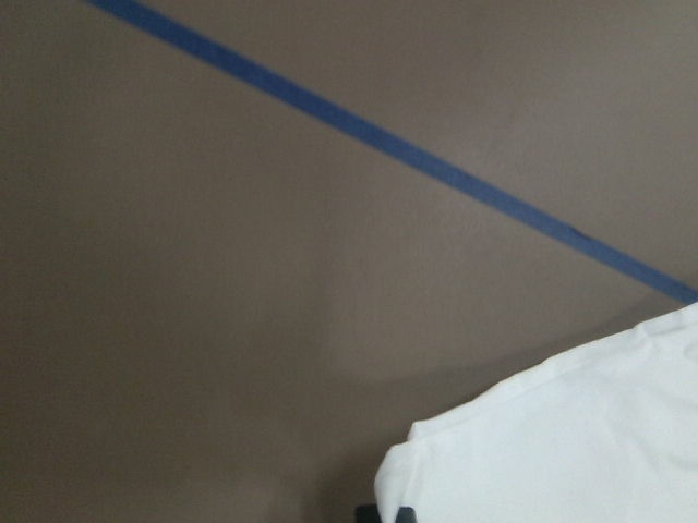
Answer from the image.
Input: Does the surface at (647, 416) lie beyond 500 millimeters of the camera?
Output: no
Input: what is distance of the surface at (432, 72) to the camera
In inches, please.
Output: 9.0 inches
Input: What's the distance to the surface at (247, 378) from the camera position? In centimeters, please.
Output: 18.7 centimeters
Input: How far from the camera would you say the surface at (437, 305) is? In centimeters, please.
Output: 21.4 centimeters
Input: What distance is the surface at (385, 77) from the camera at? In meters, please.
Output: 0.220 meters
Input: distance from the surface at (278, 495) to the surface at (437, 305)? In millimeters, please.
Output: 96 millimeters
